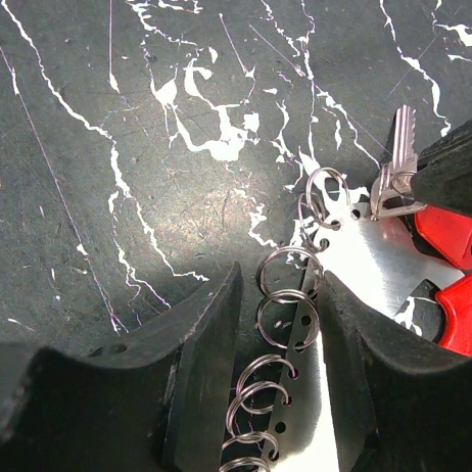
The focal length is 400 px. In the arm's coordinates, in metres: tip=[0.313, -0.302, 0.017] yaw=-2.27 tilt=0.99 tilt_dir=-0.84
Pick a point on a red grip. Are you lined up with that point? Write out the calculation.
Red grip: at (467, 336)
Where the gripper would land, going straight down: (274, 280)
Gap right in the image ≈ 0.079 m
Gap up in the image ≈ -0.022 m
Image right, in the arm's axes = (cos(yaw), sin(yaw)) = (cos(-2.27), sin(-2.27)) = (-0.644, -0.765)
Image up, in the arm's axes = (-sin(yaw), cos(yaw)) = (0.765, -0.644)
Move = gap right × image right + gap up × image up = 0.079 × (-0.644, -0.765) + (-0.022) × (0.765, -0.644) = (-0.068, -0.046) m
Target = tip + move = (0.313, -0.302) + (-0.068, -0.046) = (0.245, -0.348) m
Length of the move = √((-0.068)² + (-0.046)²) = 0.082 m
Lined up (within 0.02 m)? 0.082 ≥ 0.02, so no
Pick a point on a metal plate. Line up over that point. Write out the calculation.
Metal plate: at (374, 257)
Where the gripper would land, going straight down: (274, 280)
Gap right in the image ≈ 0.041 m
Gap up in the image ≈ 0.009 m
Image right, in the arm's axes = (cos(yaw), sin(yaw)) = (cos(-2.27), sin(-2.27)) = (-0.644, -0.765)
Image up, in the arm's axes = (-sin(yaw), cos(yaw)) = (0.765, -0.644)
Move = gap right × image right + gap up × image up = 0.041 × (-0.644, -0.765) + 0.009 × (0.765, -0.644) = (-0.020, -0.037) m
Target = tip + move = (0.313, -0.302) + (-0.020, -0.037) = (0.293, -0.339) m
Length of the move = √((-0.020)² + (-0.037)²) = 0.042 m
Already lined up (within 0.02 m)? 0.042 ≥ 0.02, so no
